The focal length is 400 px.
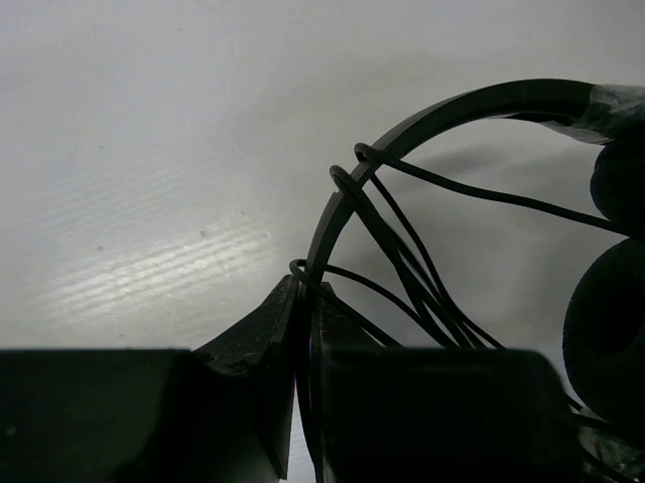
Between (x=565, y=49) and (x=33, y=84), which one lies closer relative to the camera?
(x=33, y=84)

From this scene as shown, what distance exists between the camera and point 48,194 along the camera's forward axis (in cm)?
21.1

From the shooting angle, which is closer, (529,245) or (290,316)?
(290,316)

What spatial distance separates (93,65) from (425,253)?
211mm

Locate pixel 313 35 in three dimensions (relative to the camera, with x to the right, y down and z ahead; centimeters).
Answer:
(-0.5, -11.9, 22.3)

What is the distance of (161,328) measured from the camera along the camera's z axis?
0.214 metres

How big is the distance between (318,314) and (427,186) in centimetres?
14.6

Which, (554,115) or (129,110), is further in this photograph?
(129,110)

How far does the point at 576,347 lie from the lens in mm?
151

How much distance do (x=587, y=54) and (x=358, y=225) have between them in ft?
0.566

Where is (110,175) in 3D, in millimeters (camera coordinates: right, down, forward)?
(-115, -38, 214)

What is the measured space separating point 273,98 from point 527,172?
0.153 meters

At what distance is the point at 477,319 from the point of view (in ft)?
0.740

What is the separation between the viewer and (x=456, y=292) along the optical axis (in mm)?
225

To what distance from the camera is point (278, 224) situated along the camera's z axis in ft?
0.719

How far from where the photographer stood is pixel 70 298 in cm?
21.1

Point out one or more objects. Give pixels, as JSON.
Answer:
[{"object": "black wire-band headphones", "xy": [453, 109]}]

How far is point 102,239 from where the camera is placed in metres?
0.213
